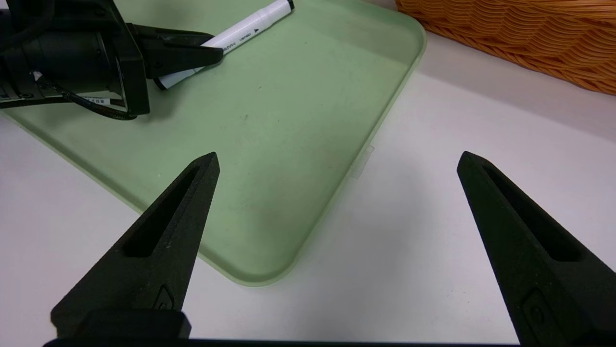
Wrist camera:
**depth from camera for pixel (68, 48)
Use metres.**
About 0.206 m from the camera.

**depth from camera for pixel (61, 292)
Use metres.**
About 0.239 m from the camera.

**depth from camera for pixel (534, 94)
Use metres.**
About 0.253 m from the camera.

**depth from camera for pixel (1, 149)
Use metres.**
About 0.297 m from the camera.

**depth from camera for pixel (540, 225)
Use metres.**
About 0.084 m from the camera.

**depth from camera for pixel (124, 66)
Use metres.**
About 0.213 m from the camera.

